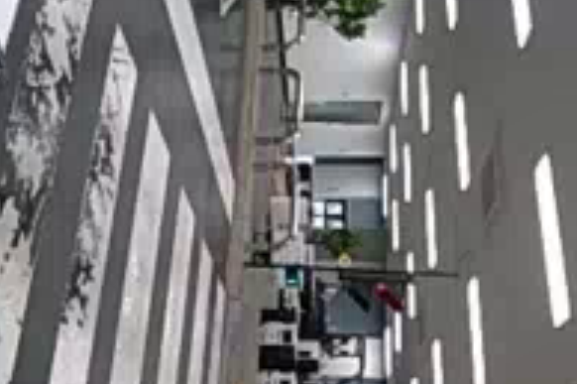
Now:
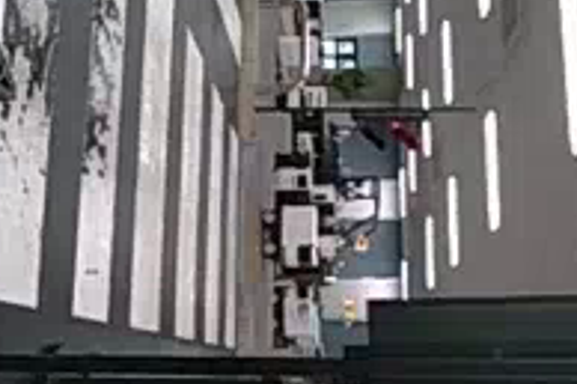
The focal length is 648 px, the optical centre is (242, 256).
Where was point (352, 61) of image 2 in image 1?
[340, 221]
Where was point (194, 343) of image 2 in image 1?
out of view
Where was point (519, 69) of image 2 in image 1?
[499, 240]
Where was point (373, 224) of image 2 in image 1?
[357, 383]
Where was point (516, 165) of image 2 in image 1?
[499, 332]
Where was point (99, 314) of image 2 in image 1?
out of view
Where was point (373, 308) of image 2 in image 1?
out of view
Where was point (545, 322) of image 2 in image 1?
out of view
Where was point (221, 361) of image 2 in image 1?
out of view
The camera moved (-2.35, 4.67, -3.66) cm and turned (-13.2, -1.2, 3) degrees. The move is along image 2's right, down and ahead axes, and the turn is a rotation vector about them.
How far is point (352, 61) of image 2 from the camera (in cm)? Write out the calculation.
Same point in image 1: (340, 221)
Lens distortion: small
Without the rotation = (340, 221) rotated by (13.2, 1.2, -3) degrees = (352, 60)
Shift in y = 60 - 61 = -1 px, too small to triangulate
Depth ≈ 1041.1 cm
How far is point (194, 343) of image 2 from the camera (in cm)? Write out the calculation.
Same point in image 1: out of view, so can't triangulate
Depth ≈ 490.4 cm
